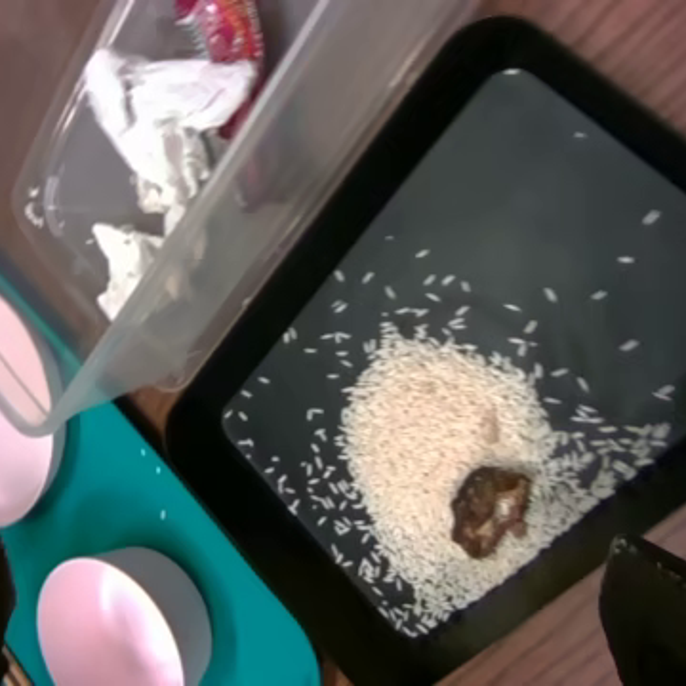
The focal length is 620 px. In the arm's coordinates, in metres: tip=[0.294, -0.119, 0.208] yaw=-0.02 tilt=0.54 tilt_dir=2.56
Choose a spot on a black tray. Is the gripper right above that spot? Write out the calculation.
Black tray: pixel (496, 46)
Where the gripper would land: (517, 356)
Offset right in the picture ≈ -0.015 m
Offset up in the picture ≈ 0.136 m
Picture right, in the arm's axes = (cos(yaw), sin(yaw)) = (cos(-0.02), sin(-0.02)) = (1.000, -0.020)
Picture up, in the arm's axes = (-sin(yaw), cos(yaw)) = (0.020, 1.000)
Move = offset right × picture right + offset up × picture up = -0.015 × (1.000, -0.020) + 0.136 × (0.020, 1.000) = (-0.012, 0.136) m
New position = tip + move = (0.294, -0.119) + (-0.012, 0.136) = (0.282, 0.017) m
Length of the move = √((-0.012)² + 0.136²) = 0.137 m
Lined up (within 0.02 m)? 0.137 ≥ 0.02, so no
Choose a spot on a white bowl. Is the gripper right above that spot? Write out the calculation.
White bowl: pixel (124, 622)
Where the gripper would land: (517, 356)
Offset right in the picture ≈ -0.243 m
Offset up in the picture ≈ -0.204 m
Picture right, in the arm's axes = (cos(yaw), sin(yaw)) = (cos(-0.02), sin(-0.02)) = (1.000, -0.020)
Picture up, in the arm's axes = (-sin(yaw), cos(yaw)) = (0.020, 1.000)
Move = offset right × picture right + offset up × picture up = -0.243 × (1.000, -0.020) + (-0.204) × (0.020, 1.000) = (-0.247, -0.199) m
New position = tip + move = (0.294, -0.119) + (-0.247, -0.199) = (0.047, -0.318) m
Length of the move = √((-0.247)² + (-0.199)²) = 0.317 m
Lined up (within 0.02 m)? 0.317 ≥ 0.02, so no
